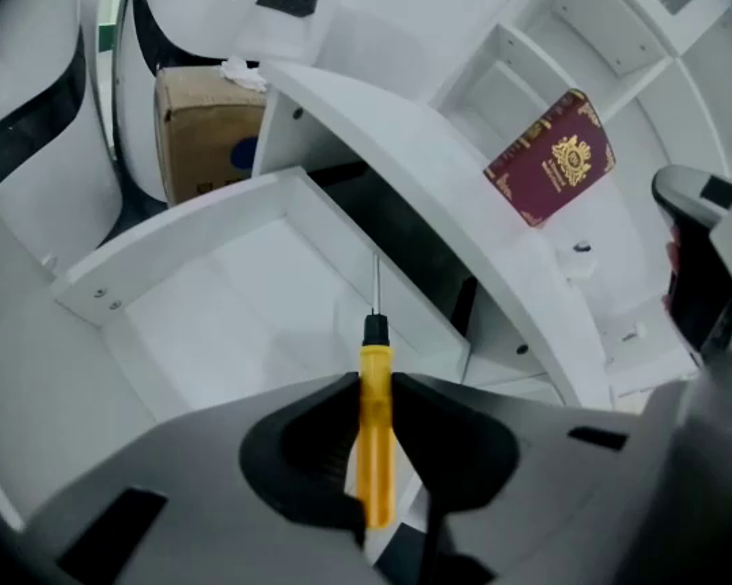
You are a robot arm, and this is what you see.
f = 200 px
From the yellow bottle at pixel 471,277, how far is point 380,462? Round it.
not found

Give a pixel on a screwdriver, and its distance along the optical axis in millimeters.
374,413, 108 millimetres

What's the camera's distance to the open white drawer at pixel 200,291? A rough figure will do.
191 millimetres

